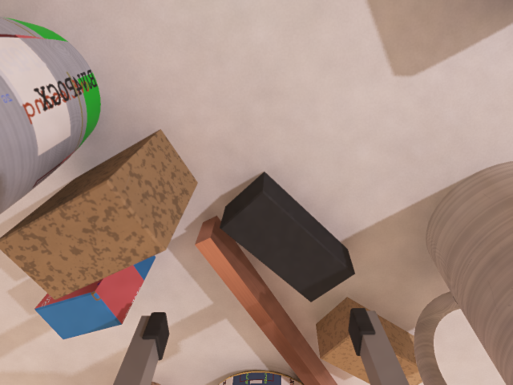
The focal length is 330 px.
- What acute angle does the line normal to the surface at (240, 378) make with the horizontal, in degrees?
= 1
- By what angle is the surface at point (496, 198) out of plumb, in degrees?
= 2
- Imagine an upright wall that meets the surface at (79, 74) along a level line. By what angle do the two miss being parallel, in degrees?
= 8
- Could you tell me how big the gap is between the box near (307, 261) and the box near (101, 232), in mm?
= 21
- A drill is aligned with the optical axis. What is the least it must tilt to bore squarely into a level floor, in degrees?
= 28
